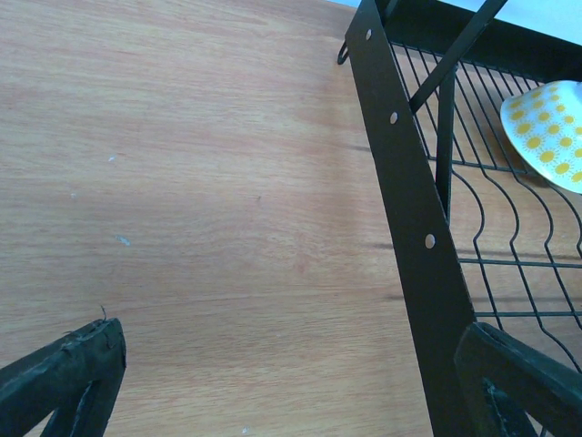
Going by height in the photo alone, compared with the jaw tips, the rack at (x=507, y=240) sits higher.
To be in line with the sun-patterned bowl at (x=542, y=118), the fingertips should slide 8.7 inches right.
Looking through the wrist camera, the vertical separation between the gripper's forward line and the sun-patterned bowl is 0.5 inches up.
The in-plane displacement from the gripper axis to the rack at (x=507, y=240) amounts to 7.1 inches right and 3.0 inches down.
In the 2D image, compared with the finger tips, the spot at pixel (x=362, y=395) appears lower.
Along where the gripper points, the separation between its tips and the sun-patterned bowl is 9.9 inches.
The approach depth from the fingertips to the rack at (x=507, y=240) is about 7.5 inches.
